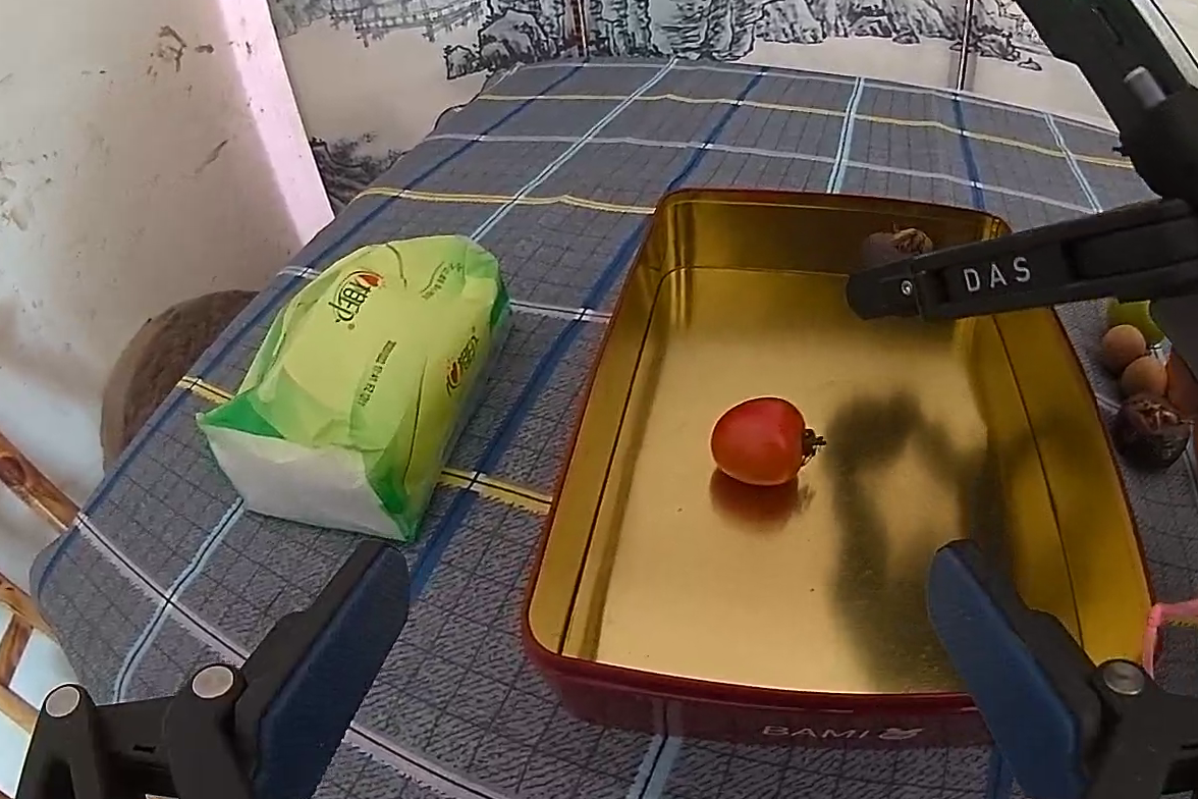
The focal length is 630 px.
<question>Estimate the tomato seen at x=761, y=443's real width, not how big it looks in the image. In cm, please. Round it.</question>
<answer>3 cm</answer>
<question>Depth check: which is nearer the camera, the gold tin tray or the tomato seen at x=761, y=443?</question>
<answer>the tomato</answer>
